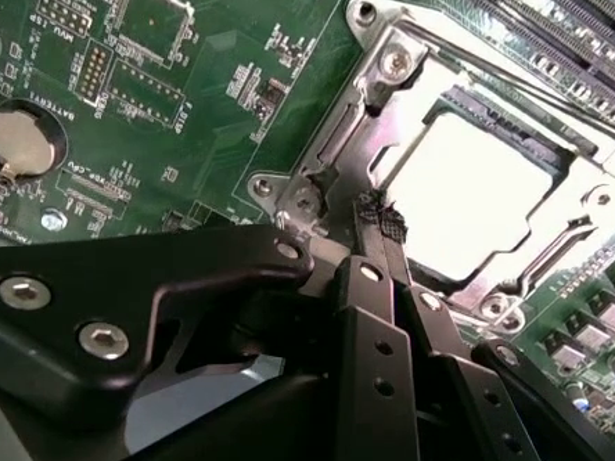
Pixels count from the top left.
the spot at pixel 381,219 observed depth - 15.1cm.
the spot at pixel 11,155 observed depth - 16.1cm.
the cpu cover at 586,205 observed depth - 15.1cm.
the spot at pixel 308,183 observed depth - 15.7cm.
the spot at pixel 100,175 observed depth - 16.9cm.
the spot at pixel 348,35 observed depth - 14.1cm.
